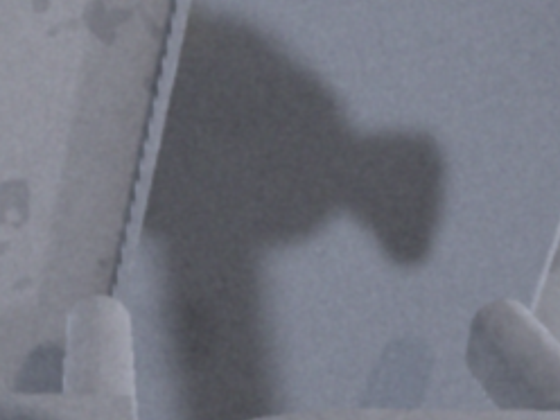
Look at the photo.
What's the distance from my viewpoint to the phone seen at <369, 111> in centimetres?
17.3 centimeters

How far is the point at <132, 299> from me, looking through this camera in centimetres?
17.7 centimeters

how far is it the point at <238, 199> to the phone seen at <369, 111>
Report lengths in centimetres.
2.7 centimeters

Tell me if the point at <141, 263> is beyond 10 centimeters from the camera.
Yes

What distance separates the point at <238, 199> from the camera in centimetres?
17.4 centimeters

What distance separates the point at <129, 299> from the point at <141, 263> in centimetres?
0.7 centimeters

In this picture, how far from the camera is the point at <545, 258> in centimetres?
18.7 centimeters

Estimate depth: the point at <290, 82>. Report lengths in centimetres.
16.9 centimeters

